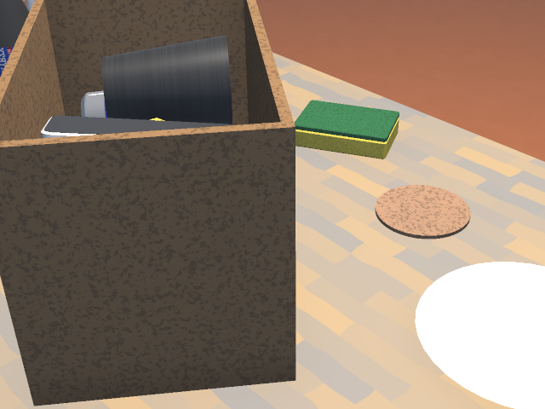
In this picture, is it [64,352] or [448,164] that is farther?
[448,164]

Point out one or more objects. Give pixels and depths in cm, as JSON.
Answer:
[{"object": "cup", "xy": [170, 83], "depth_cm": 62.6}, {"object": "sponge", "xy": [347, 129], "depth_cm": 90.3}]

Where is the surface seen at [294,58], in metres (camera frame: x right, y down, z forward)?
(0.083, -0.556, 2.967)

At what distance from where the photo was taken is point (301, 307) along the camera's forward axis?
68.1cm

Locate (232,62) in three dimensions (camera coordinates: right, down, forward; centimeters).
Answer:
(-3.9, -14.0, 77.1)

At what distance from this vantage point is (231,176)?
50.2cm

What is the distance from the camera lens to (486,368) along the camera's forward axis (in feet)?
1.996

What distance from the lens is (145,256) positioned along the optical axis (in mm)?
528

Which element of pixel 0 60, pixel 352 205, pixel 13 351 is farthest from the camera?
pixel 0 60

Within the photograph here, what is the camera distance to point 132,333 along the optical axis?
562 millimetres

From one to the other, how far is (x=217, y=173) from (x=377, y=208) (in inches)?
13.32

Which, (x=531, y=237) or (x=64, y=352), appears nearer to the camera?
(x=64, y=352)

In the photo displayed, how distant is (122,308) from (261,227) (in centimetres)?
11.7

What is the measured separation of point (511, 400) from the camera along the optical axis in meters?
0.565

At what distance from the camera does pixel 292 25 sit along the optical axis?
3269 millimetres

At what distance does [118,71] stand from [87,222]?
6.68 inches

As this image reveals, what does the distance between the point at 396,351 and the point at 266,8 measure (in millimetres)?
2999

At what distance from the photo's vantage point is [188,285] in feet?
1.788
